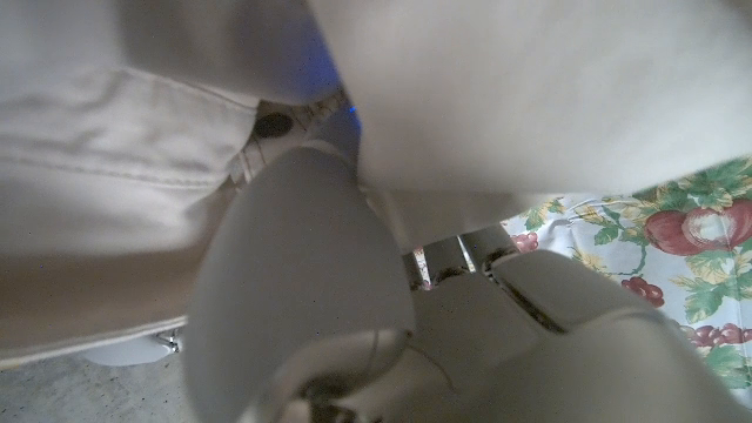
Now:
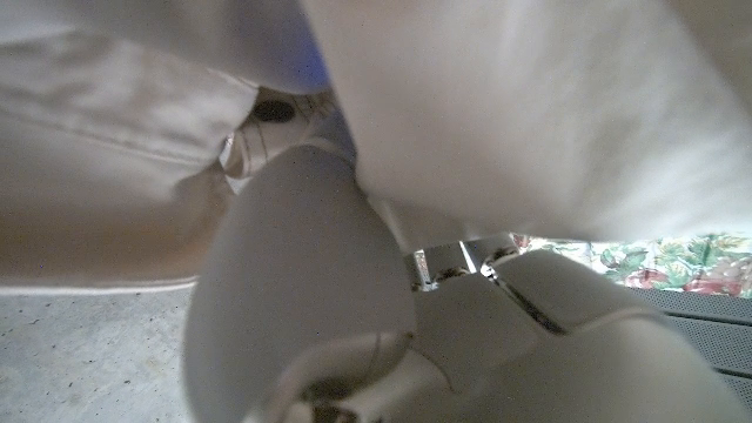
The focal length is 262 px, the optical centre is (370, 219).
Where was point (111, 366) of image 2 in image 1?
out of view
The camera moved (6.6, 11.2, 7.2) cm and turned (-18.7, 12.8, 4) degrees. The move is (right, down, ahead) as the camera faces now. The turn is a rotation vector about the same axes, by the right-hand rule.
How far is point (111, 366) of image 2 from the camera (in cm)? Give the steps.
In image 1: out of view, so can't triangulate
Depth ~ 58.7 cm
